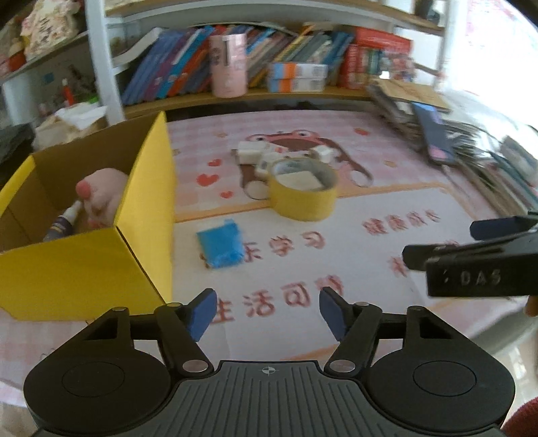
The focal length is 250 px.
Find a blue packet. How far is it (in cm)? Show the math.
Pixel: (222, 244)
Edge pixels: (202, 252), (242, 239)
Apparent size = √((242 − 202)² + (252 − 239)²) = 42 px
True size ≈ 4.6 cm
Distance from the camera = focal length × true size / apparent size = 250 × 4.6 / 42 = 27.4 cm
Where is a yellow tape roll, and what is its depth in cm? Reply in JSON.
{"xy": [302, 195], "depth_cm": 28.4}
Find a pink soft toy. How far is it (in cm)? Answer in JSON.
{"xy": [101, 195], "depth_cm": 23.5}
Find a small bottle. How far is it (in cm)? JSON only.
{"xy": [63, 224], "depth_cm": 25.8}
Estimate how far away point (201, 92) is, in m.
0.586
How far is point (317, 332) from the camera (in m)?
0.209
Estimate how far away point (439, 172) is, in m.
0.408
